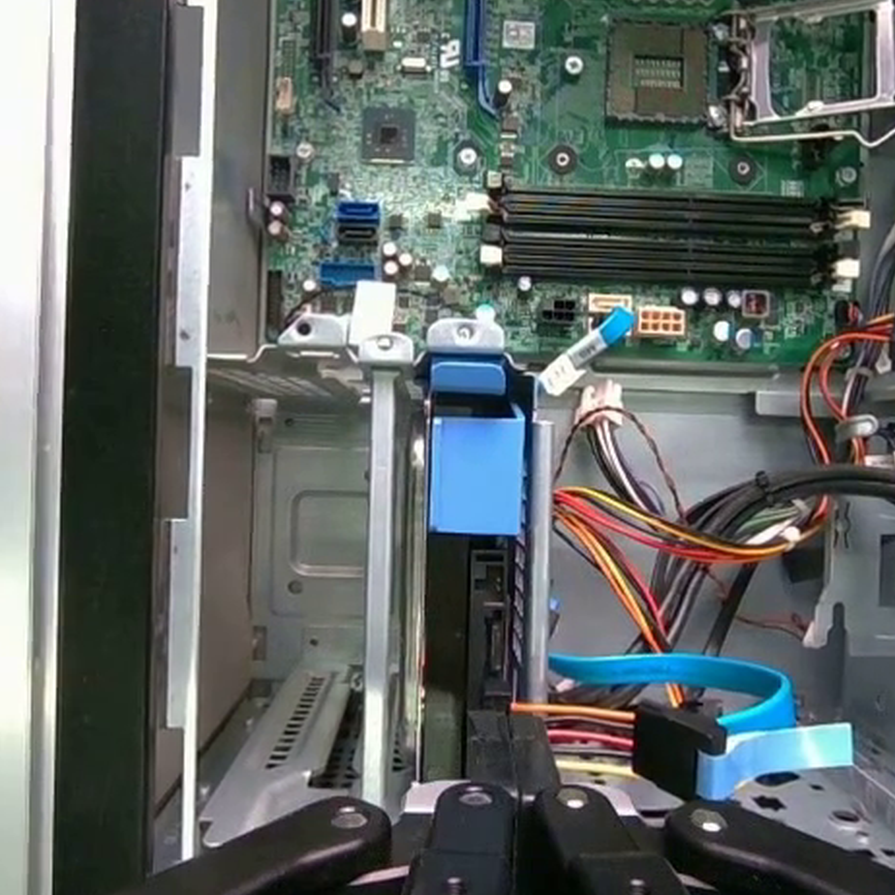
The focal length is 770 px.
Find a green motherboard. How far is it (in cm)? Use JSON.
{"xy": [522, 121], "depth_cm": 31.2}
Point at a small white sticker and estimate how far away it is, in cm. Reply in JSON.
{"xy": [518, 31], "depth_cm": 31.2}
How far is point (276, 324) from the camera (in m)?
0.308
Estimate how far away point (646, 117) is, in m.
0.311
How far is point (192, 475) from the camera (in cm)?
16.0
